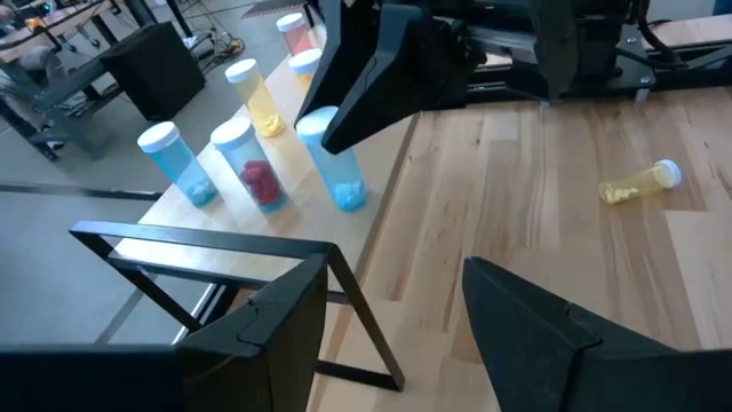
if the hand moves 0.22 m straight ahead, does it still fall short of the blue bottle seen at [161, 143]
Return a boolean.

False

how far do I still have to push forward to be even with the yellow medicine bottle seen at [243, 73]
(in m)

Roughly 0.210 m ahead of the tips.

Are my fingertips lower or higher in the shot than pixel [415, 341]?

In the shot, the fingertips appear higher than pixel [415, 341].

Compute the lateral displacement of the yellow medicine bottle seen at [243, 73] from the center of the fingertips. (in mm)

My estimate is 109 mm to the left.

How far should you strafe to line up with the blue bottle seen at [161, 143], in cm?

Looks like 14.5 cm to the left.

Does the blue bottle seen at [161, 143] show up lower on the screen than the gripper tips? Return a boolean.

False.

